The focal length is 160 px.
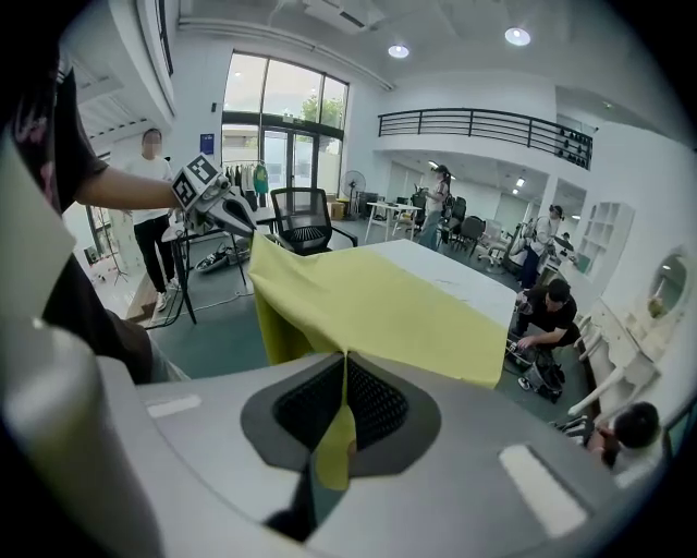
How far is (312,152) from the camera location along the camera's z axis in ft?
13.141

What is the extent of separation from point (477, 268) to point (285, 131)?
5.326m

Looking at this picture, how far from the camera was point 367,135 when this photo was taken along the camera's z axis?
14.298 ft

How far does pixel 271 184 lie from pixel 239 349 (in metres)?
4.082

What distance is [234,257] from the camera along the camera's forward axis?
188.1 cm

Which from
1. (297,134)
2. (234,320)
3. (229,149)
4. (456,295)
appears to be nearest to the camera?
(456,295)

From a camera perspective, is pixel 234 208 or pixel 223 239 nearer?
pixel 234 208

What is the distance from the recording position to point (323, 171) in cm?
451.2

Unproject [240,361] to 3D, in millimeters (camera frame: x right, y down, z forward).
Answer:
(-748, 609, 933)

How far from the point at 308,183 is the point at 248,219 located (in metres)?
4.886

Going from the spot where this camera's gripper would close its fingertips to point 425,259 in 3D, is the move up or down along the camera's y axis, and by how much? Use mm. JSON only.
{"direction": "up", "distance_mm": 116}

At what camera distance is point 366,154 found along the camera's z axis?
15.354 feet

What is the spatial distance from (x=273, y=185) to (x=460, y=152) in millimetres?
4728

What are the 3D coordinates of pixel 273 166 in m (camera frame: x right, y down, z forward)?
(-1.904, -2.700, 3.548)

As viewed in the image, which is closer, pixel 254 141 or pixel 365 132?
pixel 254 141

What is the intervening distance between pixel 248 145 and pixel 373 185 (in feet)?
13.275

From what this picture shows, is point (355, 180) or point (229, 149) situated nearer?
point (229, 149)

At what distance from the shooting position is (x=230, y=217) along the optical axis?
0.277 m

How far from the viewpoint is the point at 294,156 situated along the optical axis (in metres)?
3.775

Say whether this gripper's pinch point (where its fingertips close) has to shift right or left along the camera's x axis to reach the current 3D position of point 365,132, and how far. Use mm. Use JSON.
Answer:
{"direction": "right", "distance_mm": 519}

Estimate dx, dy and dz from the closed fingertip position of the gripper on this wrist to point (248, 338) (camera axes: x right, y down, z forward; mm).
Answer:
(-756, 447, 990)

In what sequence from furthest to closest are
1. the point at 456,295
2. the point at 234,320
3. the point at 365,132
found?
the point at 365,132 > the point at 234,320 > the point at 456,295

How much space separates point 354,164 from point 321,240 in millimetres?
4449

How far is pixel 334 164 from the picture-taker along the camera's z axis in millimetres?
4608

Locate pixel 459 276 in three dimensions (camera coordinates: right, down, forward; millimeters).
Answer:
(481, 16, 646)

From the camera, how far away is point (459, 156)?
330.6cm

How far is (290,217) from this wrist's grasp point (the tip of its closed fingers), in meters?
1.278
